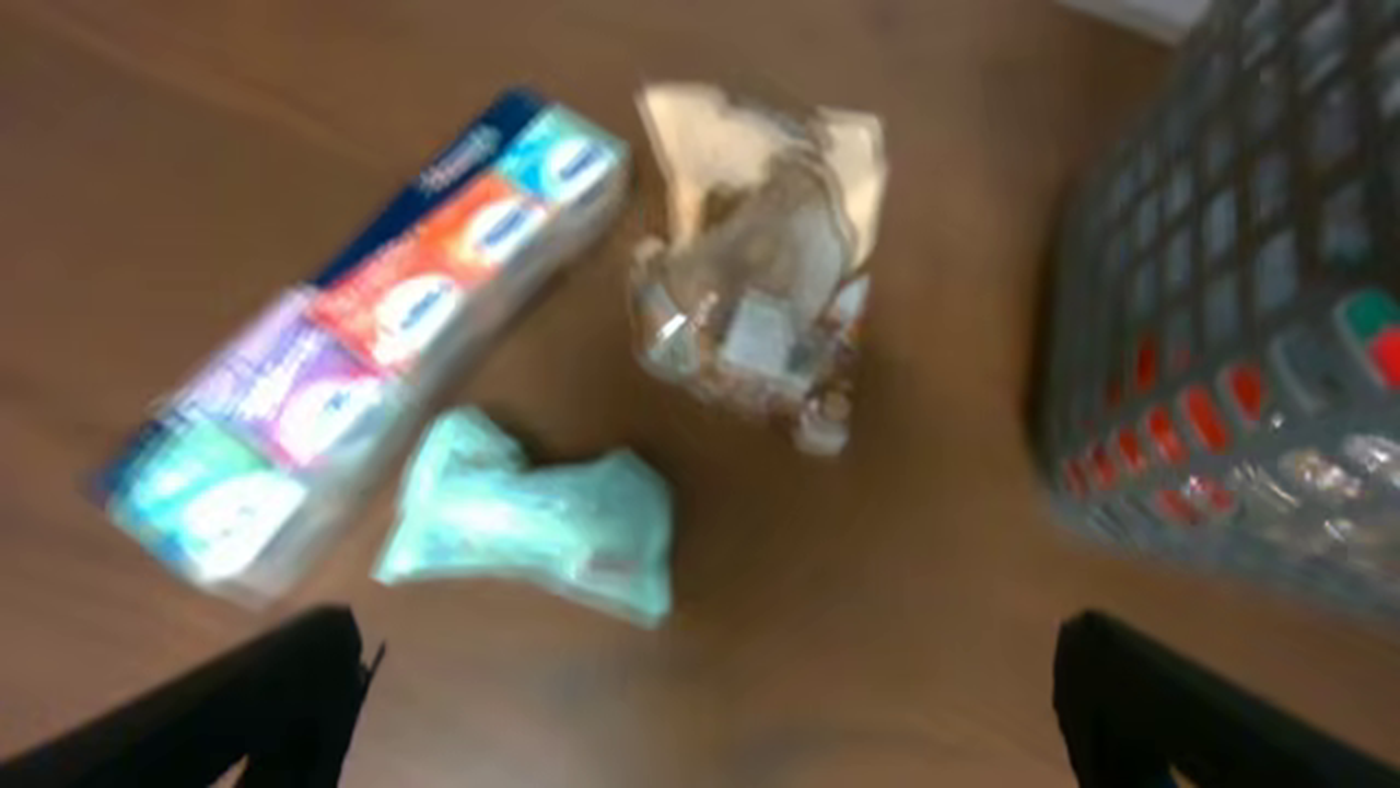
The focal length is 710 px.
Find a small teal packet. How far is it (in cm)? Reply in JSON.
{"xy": [561, 526], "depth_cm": 29.9}
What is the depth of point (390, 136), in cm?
41.5
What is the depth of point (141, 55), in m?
0.418
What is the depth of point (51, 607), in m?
0.310
